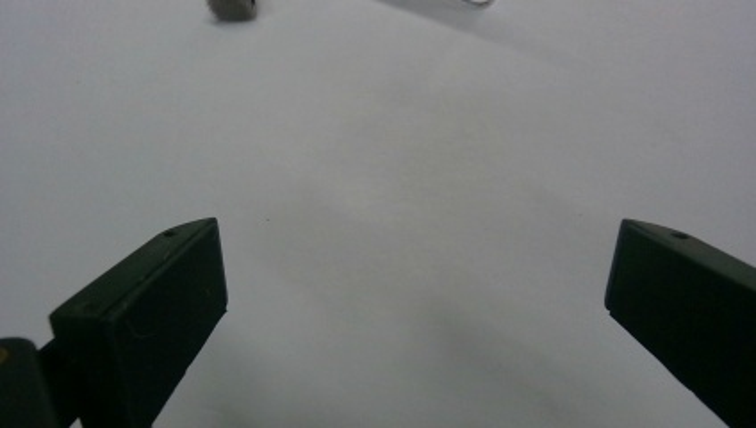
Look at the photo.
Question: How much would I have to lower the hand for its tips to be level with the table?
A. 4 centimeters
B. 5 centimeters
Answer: B

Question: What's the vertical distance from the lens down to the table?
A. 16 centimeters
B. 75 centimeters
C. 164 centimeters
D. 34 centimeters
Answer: A

